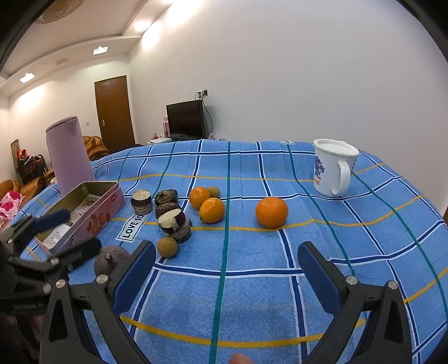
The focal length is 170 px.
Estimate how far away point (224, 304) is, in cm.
14.1
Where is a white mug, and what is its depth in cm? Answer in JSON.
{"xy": [335, 157], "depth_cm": 25.4}
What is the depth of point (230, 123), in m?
1.639
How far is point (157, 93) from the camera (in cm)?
240.8
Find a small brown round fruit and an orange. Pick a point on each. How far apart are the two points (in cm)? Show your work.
Small brown round fruit: at (167, 245), depth ~ 19.4 cm
Orange: at (271, 210), depth ~ 22.8 cm
Difference across the image ~ 13.9 cm
Depth difference = 22.8 - 19.4 = 3.4 cm
Straight-line distance = sqrt(difference across the image**2 + depth difference**2) = sqrt(13.9**2 + 3.4**2) = 14.3 cm
